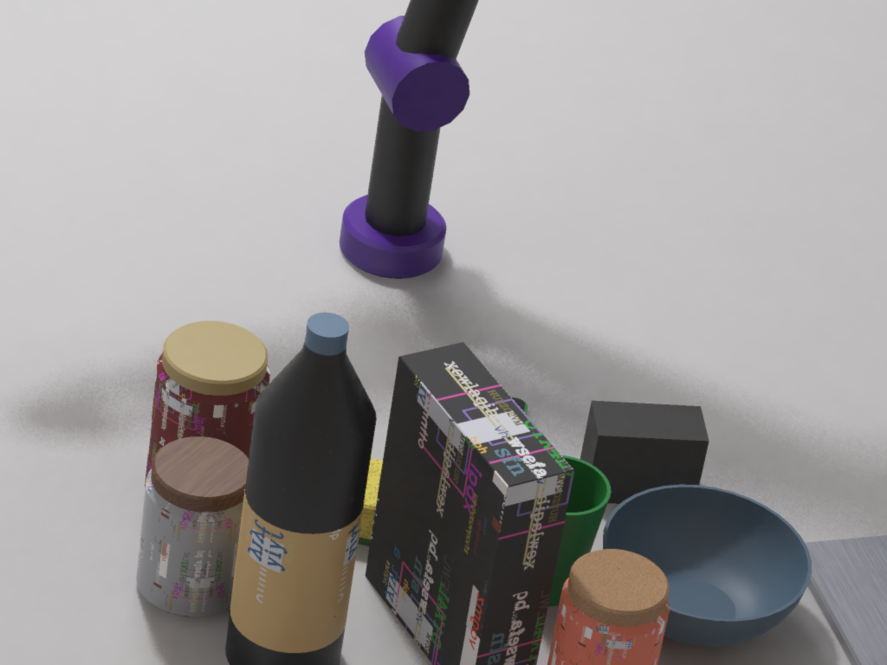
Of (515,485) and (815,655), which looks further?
(815,655)

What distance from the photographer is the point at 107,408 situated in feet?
9.25

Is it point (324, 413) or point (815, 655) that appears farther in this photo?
point (815, 655)

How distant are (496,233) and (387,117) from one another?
0.20m

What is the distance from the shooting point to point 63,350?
9.437 feet

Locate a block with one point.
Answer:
[644, 445]

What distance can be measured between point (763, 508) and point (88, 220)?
0.69 meters

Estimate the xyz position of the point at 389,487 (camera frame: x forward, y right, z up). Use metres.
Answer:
(2.620, -0.041, -0.119)

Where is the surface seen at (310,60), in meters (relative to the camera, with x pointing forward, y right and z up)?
(3.304, -0.128, 0.263)

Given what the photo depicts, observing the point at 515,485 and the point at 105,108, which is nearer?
the point at 515,485

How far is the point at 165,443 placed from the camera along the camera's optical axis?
2.68 m

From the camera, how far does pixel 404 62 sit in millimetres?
2909

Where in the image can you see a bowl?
(715, 560)

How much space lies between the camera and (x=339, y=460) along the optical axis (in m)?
2.44

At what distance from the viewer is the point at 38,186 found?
10.067ft

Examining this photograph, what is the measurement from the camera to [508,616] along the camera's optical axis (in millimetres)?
2538

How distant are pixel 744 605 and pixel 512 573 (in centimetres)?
27.9

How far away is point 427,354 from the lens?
101.13 inches

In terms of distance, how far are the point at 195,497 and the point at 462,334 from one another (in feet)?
1.57
